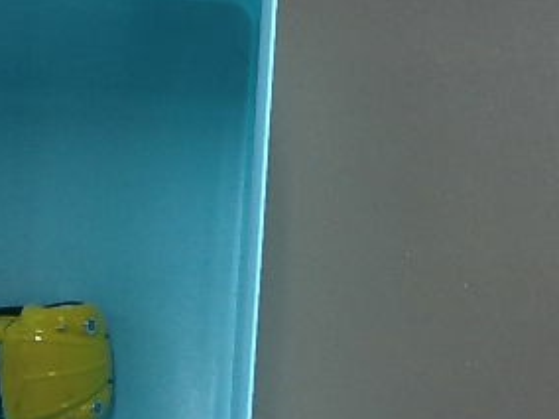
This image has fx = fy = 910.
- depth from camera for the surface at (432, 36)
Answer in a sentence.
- Its depth is about 370 millimeters.
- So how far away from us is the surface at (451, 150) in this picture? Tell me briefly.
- Around 374 millimeters.
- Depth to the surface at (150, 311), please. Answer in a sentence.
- The depth is 380 millimeters.
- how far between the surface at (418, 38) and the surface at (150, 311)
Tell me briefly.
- ~157 millimeters
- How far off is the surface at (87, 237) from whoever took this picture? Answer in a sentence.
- I'd estimate 378 millimeters.
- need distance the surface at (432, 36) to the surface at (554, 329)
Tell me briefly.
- About 132 millimeters.
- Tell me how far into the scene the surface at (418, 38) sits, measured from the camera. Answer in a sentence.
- The surface at (418, 38) sits about 370 millimeters away.
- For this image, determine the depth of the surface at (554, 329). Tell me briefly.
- Close to 380 millimeters.
